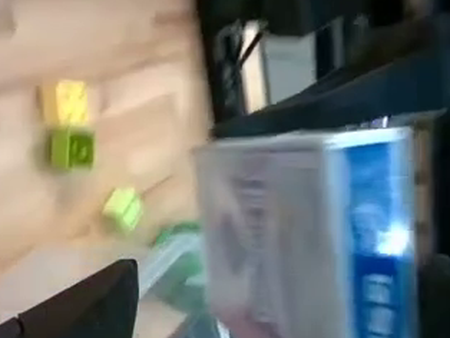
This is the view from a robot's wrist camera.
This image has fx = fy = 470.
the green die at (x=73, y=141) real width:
3.5 centimeters
